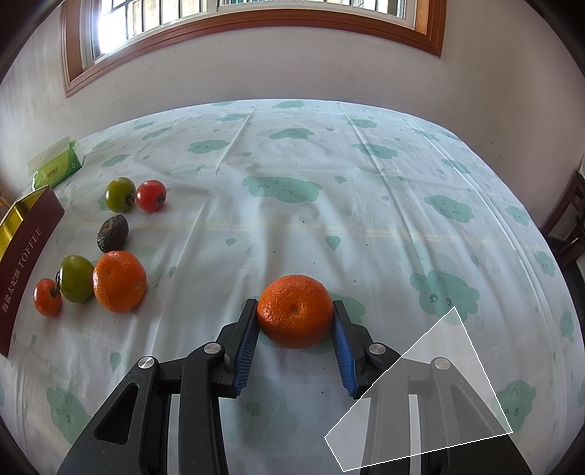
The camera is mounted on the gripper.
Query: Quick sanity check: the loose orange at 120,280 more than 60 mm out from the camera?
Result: Yes
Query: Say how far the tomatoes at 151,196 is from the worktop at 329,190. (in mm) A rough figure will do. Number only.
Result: 166
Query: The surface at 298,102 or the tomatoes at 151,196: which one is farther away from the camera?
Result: surface at 298,102
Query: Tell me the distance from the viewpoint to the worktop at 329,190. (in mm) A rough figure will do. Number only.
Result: 205
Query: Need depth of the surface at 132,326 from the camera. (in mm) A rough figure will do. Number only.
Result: 113
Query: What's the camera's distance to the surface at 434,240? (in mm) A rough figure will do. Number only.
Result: 169
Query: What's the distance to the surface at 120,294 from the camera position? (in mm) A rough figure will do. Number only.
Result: 105
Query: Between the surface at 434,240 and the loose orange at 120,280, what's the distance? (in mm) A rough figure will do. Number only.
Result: 238
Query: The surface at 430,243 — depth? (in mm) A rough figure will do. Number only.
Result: 166
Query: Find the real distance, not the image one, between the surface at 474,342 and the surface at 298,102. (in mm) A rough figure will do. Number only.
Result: 511
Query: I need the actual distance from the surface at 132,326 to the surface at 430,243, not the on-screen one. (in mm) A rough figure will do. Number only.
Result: 235
